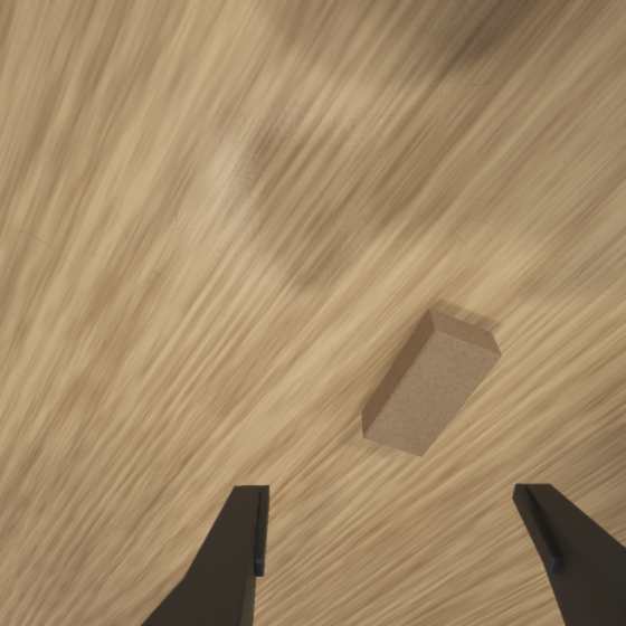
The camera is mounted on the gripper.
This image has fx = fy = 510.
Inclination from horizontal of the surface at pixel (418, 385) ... 0 degrees
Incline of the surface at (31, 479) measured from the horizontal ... 0 degrees
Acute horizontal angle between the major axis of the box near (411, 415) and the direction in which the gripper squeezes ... 68 degrees
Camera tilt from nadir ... 33 degrees
